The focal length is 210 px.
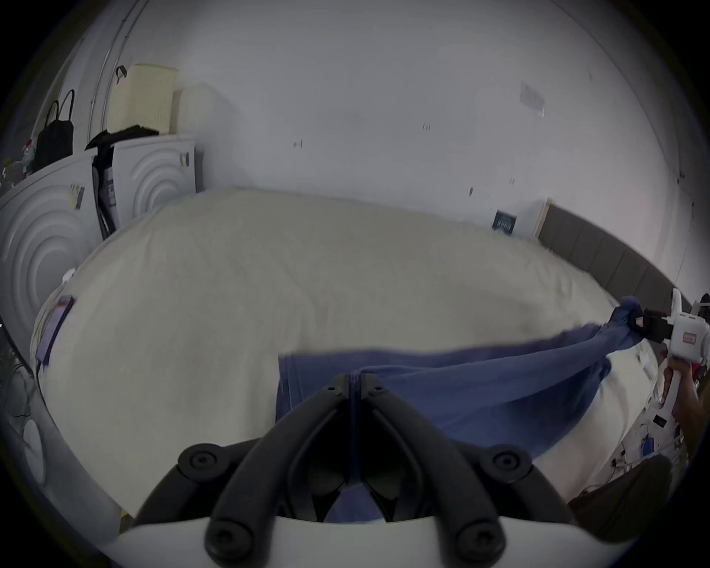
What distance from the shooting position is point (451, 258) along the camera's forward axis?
48.5cm

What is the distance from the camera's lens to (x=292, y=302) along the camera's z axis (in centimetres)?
27.4

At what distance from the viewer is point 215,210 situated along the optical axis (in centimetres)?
56.2

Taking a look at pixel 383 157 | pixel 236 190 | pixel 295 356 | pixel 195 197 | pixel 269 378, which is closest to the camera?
pixel 269 378

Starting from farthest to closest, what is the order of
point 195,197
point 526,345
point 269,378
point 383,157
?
point 383,157 → point 195,197 → point 526,345 → point 269,378

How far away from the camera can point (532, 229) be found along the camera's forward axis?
111.2 centimetres

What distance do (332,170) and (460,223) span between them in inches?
28.10

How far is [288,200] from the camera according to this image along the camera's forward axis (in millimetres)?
755

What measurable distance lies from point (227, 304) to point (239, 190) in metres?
0.907

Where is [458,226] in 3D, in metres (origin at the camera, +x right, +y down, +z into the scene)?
(0.449, -0.252, 0.822)

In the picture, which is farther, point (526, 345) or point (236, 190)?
point (236, 190)

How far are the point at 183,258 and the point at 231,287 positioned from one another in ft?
0.543

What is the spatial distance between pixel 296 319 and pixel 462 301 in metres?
0.272

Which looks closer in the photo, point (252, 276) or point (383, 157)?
point (252, 276)

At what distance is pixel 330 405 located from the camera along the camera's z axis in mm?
79

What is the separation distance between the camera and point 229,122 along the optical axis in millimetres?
823

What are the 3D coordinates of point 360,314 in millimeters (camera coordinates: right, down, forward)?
(7, 39, 276)

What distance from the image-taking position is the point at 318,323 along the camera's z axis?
251 millimetres

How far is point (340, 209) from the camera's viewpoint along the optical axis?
716 millimetres

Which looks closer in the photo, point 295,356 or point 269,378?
point 269,378

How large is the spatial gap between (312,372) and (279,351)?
0.045 metres

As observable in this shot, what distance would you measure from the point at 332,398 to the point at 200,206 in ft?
2.705

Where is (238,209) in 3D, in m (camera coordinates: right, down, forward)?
(-0.388, -0.251, 0.599)
